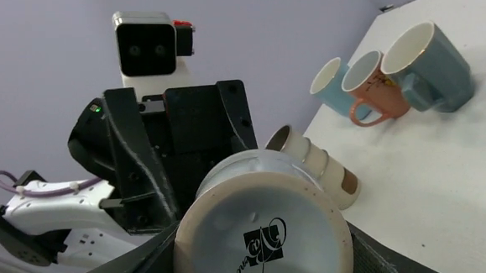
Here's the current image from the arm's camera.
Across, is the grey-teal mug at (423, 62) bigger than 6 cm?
yes

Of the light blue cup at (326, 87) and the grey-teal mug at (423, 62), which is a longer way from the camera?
the light blue cup

